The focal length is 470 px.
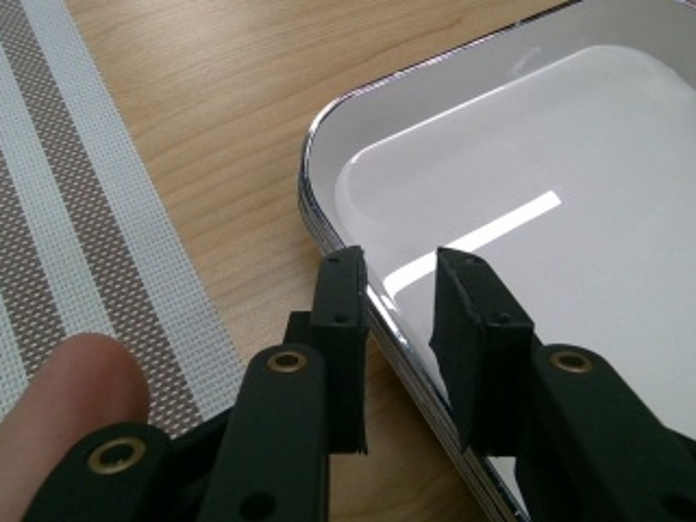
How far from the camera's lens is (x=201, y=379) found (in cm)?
12.4

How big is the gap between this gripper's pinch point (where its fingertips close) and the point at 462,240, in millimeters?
36

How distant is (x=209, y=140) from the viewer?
0.523 ft

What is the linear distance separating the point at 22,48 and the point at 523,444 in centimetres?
20.4

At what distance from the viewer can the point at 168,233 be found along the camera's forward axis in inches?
5.60

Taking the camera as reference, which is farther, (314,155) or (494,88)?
(494,88)

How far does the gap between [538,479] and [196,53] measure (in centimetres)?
17.6

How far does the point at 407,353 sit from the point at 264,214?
3.00 inches

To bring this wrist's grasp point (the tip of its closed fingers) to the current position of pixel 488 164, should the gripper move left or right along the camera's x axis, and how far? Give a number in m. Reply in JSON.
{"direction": "right", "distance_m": 0.035}

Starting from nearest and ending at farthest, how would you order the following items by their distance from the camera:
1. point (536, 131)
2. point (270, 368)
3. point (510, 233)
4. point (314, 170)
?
point (270, 368)
point (314, 170)
point (510, 233)
point (536, 131)

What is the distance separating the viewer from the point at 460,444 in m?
0.081

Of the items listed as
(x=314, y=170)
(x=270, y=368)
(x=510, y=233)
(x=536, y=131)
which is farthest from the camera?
(x=536, y=131)

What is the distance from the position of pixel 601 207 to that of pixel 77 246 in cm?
16.3

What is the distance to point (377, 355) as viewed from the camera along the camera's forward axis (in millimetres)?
118

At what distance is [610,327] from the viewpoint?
0.129 metres

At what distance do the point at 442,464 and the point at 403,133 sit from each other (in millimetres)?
104

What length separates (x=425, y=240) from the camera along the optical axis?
0.449 feet

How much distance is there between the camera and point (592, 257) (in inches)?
5.56

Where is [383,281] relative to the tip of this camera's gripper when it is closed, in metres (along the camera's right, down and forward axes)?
(-0.003, -0.002, 0.014)

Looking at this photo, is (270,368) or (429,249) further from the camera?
(429,249)

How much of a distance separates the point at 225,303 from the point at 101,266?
37 millimetres

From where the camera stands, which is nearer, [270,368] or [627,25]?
[270,368]

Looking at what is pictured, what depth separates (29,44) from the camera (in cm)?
17.3

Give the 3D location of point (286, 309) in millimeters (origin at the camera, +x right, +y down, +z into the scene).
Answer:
(-17, 14, 134)

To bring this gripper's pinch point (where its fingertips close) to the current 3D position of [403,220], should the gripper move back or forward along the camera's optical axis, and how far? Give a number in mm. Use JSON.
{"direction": "forward", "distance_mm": 27}

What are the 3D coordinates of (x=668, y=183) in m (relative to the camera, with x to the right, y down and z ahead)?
(0.111, -0.027, 0.159)

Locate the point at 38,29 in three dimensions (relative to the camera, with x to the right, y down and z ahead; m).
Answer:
(-0.115, -0.086, 0.177)
